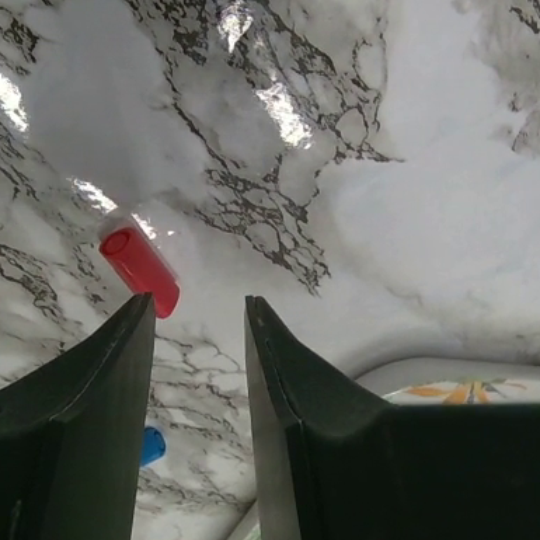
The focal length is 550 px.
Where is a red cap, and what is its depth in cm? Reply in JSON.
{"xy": [128, 250], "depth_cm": 16.0}
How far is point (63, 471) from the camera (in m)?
0.069
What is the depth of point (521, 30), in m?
0.148
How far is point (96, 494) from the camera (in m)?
0.085
